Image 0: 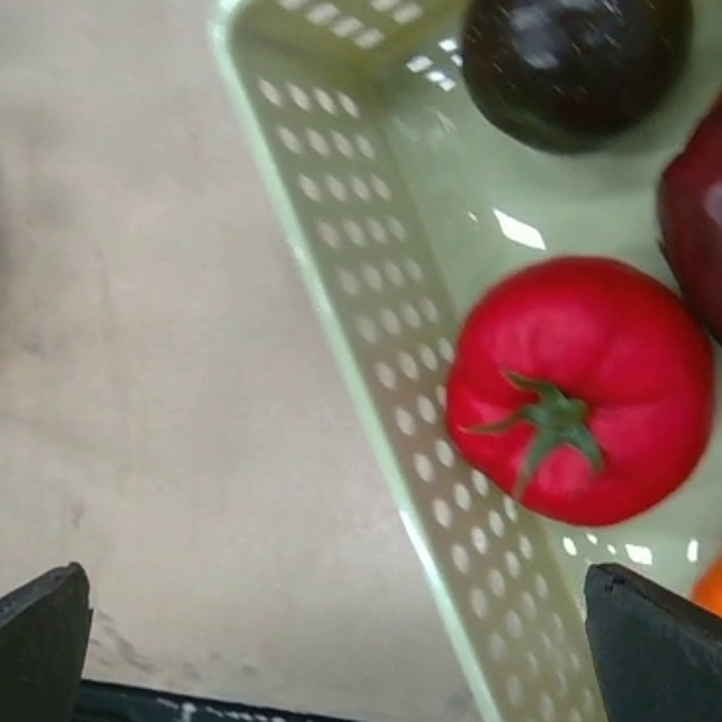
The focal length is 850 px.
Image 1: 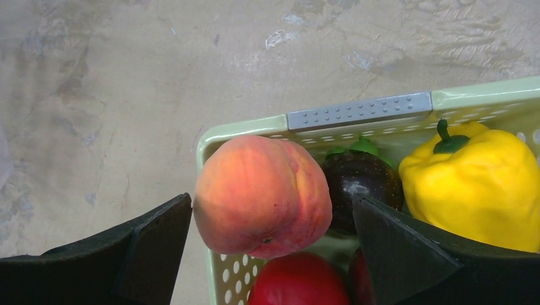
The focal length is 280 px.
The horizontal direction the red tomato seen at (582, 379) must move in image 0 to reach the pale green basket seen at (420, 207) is left.
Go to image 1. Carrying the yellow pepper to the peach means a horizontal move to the left in the frame.
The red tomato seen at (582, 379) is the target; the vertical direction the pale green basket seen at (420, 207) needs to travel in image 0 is down.
